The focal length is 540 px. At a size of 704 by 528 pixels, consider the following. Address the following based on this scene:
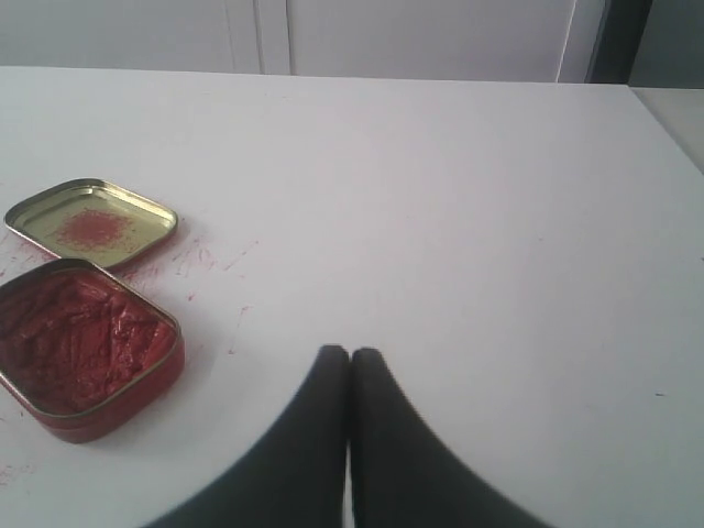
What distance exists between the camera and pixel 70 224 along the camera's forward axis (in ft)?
1.45

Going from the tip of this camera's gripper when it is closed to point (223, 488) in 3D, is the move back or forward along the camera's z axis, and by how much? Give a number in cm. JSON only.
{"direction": "back", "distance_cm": 5.7}

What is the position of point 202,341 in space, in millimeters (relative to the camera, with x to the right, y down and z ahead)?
(-93, 64, 343)

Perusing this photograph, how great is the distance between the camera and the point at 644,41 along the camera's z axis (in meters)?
0.77

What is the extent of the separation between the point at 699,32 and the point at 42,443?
0.89 metres

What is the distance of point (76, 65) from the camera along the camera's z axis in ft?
2.81

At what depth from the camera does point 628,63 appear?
757mm

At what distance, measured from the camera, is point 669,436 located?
282 millimetres

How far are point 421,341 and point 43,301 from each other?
0.24 m

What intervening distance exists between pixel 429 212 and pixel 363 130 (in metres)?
0.17

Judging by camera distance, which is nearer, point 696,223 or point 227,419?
point 227,419

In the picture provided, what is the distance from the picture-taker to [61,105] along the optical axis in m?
0.65

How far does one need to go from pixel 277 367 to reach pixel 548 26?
0.64m

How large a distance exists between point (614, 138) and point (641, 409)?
335 mm

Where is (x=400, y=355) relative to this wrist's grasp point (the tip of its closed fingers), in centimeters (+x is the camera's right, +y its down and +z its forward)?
(2.9, 3.7, 20.9)

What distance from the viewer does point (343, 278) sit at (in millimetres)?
386

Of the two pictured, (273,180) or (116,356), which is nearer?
(116,356)

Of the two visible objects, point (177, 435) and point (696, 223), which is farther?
point (696, 223)

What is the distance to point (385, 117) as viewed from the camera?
1.973ft

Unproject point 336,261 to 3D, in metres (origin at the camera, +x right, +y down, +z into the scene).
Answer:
(-0.011, 0.016, 0.402)

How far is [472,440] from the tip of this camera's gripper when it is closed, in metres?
0.18

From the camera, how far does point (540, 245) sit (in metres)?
0.41

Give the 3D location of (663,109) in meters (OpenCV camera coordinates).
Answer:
(0.347, -0.145, 0.608)

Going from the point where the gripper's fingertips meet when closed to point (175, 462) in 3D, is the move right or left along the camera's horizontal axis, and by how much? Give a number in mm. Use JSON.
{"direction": "left", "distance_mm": 90}

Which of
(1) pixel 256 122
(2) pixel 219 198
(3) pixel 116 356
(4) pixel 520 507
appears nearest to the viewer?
(4) pixel 520 507

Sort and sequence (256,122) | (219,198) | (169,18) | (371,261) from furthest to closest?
(169,18) → (256,122) → (219,198) → (371,261)

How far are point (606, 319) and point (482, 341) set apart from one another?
8.4 cm
